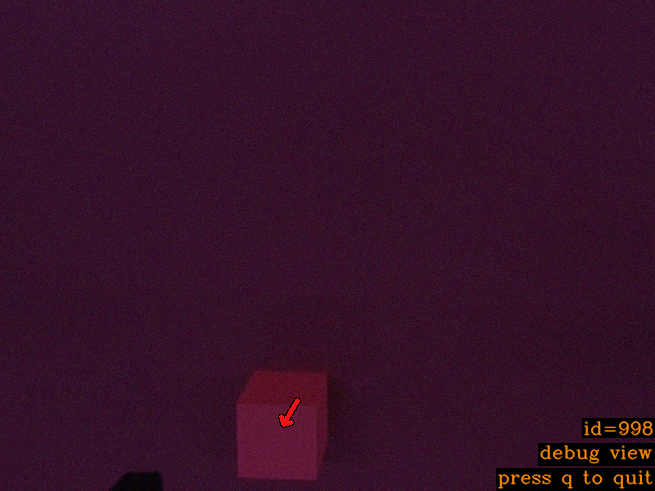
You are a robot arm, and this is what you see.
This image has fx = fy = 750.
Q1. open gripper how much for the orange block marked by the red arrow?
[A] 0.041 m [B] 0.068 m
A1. B

